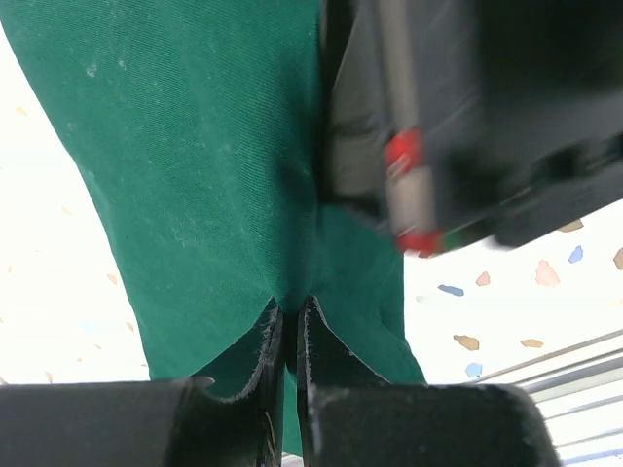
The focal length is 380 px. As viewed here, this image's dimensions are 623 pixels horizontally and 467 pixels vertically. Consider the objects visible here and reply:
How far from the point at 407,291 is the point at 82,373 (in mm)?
332

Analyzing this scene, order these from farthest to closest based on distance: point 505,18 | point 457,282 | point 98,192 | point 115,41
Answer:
point 457,282 → point 98,192 → point 115,41 → point 505,18

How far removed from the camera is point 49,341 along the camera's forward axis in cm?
35.8

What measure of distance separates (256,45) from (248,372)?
9.9 centimetres

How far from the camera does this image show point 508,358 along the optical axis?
0.250 meters

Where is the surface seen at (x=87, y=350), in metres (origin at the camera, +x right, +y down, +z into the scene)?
(-0.216, 0.107, 0.351)

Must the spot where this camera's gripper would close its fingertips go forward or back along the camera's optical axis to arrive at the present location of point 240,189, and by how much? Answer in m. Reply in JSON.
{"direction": "back", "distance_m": 0.022}

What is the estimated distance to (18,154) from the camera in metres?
0.260

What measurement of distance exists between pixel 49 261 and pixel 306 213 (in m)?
0.278

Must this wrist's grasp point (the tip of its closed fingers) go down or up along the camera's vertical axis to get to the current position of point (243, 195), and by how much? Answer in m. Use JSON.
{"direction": "up", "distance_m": 0.038}

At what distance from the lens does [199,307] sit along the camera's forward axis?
0.666 ft

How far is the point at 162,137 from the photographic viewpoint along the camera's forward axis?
16.5cm

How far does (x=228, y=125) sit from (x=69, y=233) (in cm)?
22.7

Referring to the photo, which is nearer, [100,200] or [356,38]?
[356,38]

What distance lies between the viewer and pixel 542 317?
231 millimetres

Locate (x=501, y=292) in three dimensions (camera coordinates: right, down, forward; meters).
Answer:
(0.111, 0.034, 0.229)

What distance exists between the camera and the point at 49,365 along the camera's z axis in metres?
0.377

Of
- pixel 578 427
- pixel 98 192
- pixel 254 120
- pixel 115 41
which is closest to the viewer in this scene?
pixel 254 120

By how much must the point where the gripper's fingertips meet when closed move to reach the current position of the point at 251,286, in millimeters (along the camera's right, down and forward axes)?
(-23, -1, 32)

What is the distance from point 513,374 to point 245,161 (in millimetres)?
236

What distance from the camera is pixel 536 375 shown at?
0.252 meters

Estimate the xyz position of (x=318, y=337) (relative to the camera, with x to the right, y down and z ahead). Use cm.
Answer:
(0.0, 2.6, 9.9)

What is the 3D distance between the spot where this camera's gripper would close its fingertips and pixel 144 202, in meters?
0.095

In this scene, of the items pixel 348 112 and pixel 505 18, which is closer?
pixel 505 18

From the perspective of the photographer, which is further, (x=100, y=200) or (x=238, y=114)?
(x=100, y=200)

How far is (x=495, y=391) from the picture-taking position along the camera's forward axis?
33 millimetres

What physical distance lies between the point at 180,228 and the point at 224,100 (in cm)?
8.0
